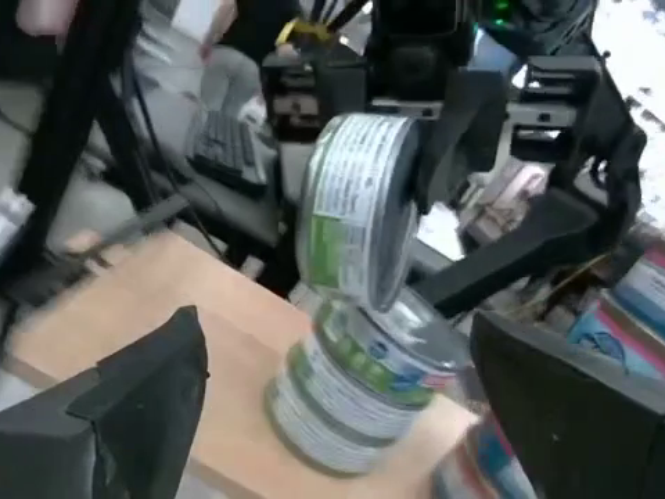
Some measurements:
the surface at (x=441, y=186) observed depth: 23 cm
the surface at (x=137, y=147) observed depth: 36 cm
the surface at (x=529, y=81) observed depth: 25 cm
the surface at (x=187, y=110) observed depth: 99 cm
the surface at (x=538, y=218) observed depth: 50 cm
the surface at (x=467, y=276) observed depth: 49 cm
